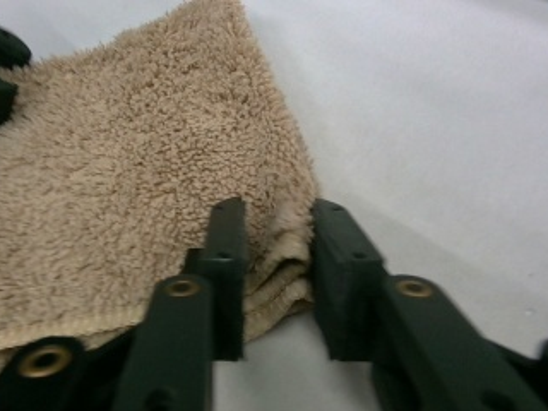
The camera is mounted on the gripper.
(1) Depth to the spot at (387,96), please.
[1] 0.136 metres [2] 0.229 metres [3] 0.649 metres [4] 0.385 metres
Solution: [1]
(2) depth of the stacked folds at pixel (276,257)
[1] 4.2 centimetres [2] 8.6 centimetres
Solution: [2]
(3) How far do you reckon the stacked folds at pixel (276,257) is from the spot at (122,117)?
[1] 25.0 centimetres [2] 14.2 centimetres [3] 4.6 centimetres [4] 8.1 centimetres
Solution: [4]
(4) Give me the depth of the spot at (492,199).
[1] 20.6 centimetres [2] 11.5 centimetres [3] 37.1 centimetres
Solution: [2]
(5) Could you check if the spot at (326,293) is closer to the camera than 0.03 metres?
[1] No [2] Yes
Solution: [1]
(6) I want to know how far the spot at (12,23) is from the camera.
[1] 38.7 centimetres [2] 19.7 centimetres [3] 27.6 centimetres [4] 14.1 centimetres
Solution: [2]
